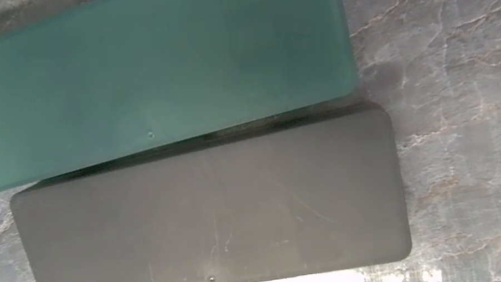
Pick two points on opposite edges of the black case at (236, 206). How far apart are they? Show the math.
True size ≈ 18.8 cm
Edges: (24, 246), (401, 176)
Apparent size = √((401 - 24)² + (246 - 176)²) = 383 px
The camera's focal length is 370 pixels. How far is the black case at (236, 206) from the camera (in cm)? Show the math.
Distance from the camera = focal length · true size / apparent size = 370 · 18.8 / 383 = 18.2 cm
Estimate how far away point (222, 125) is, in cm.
16.6
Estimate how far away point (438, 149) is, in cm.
18.3
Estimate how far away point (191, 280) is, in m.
0.18
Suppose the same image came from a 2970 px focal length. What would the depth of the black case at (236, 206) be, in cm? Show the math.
Distance from the camera = focal length · true size / apparent size = 2970 · 18.8 / 383 = 145.8 cm
